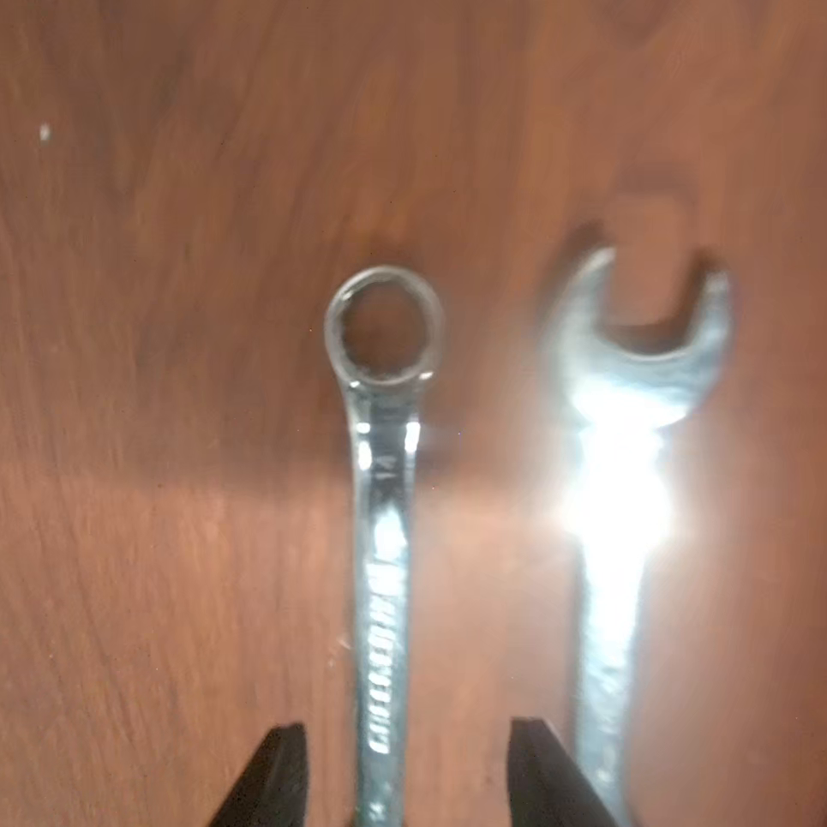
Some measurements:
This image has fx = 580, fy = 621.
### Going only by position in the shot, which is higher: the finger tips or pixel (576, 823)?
the finger tips

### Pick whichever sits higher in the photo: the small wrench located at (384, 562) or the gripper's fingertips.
the small wrench located at (384, 562)

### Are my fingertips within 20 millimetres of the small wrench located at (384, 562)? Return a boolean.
false

